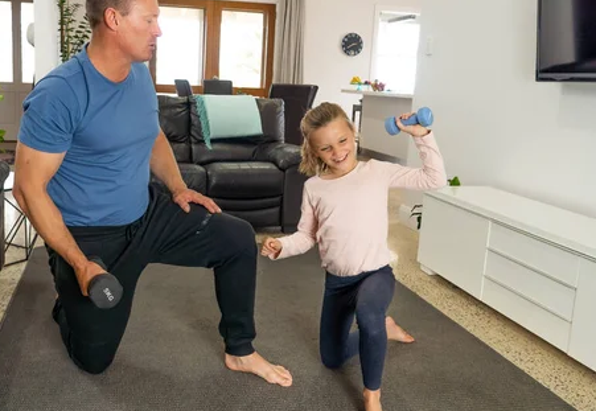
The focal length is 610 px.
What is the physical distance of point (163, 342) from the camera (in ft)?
7.69

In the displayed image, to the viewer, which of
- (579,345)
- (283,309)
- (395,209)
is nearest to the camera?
(579,345)

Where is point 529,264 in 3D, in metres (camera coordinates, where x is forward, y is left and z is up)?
(2.52, -0.93, -0.24)

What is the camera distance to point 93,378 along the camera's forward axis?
2.05m

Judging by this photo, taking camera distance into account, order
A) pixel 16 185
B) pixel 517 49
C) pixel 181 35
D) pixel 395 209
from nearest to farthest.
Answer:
pixel 16 185 < pixel 517 49 < pixel 395 209 < pixel 181 35

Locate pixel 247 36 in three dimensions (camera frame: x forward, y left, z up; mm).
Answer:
(9038, 745, 2508)

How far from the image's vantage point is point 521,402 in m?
2.06

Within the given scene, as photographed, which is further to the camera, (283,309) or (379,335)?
(283,309)

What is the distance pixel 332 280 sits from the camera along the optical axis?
2047 millimetres

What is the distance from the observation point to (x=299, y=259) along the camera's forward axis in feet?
11.5

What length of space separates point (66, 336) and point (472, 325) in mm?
1675

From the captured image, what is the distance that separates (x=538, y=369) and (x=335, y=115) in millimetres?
1265

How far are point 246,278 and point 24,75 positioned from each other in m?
7.39

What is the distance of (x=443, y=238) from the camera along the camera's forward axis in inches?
121

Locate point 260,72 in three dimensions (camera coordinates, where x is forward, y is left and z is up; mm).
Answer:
(9194, 558, 2009)

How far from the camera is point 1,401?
6.12 feet

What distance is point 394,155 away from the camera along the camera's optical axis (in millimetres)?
6770

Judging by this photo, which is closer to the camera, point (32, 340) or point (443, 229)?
point (32, 340)

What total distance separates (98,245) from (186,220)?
0.98 feet

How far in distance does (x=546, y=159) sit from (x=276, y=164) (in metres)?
1.64

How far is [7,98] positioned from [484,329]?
762 cm

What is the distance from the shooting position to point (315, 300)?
113 inches

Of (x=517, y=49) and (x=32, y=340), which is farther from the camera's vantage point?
(x=517, y=49)
